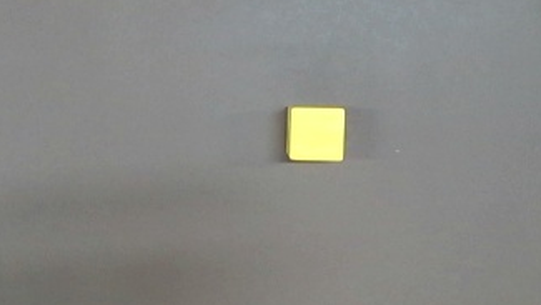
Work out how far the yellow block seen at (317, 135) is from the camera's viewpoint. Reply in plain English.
Relative to the camera, the yellow block seen at (317, 135) sits at a depth of 619 millimetres.
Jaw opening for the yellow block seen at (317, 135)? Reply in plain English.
The width of the yellow block seen at (317, 135) is 56 millimetres.
